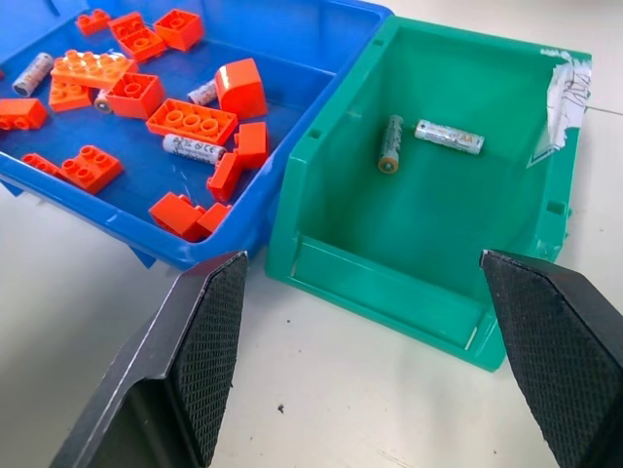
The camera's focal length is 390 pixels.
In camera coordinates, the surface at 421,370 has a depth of 21 centimeters.
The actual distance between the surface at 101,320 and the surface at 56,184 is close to 9 centimeters.
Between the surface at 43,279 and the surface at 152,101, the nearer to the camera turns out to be the surface at 43,279.
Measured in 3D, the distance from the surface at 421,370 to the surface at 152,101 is 28 centimeters.
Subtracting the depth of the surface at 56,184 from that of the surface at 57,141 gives 10 centimeters.
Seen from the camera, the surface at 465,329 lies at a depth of 19 centimeters.
